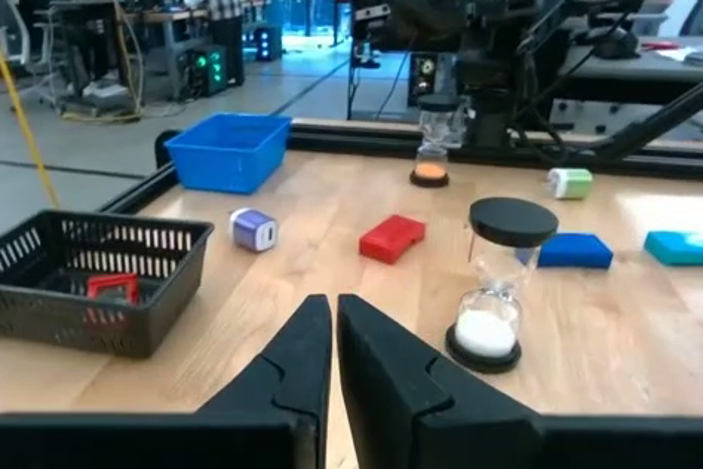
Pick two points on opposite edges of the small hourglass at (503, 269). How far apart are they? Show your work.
True size ≈ 10.6 cm
Edge pixels: (484, 371), (517, 199)
Size in the image = √((517 - 484)² + (371 - 199)²) = 175 px
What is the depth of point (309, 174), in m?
0.605
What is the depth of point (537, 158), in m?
0.598
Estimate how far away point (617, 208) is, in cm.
49.3
